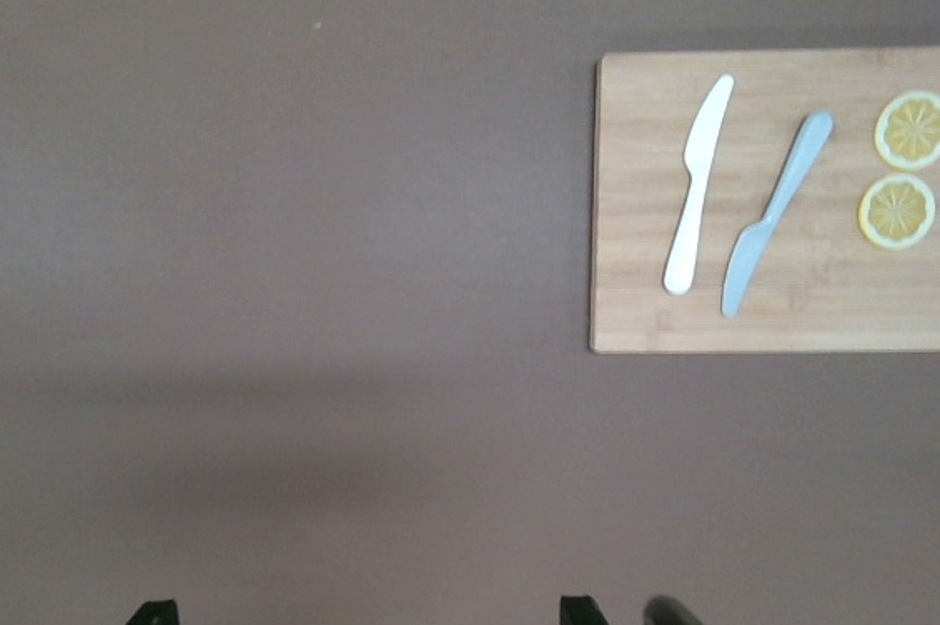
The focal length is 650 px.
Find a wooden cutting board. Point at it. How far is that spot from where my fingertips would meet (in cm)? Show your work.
Where the fingertips would meet: pixel (368, 607), depth ≈ 16.4 cm
Wooden cutting board: pixel (827, 291), depth ≈ 52.3 cm
Ahead = object depth - fingertip depth = 52.3 - 16.4 = 35.9 cm
Right of the fingertips ≈ 35.2 cm
Down from the fingertips ≈ -12.7 cm
Straight-line distance = √(ahead² + right² + down²) = √(35.9² + 35.2² + (-12.7)²) = 51.9 cm
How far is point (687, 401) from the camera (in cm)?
55.1
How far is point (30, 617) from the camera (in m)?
0.598
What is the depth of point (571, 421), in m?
0.558
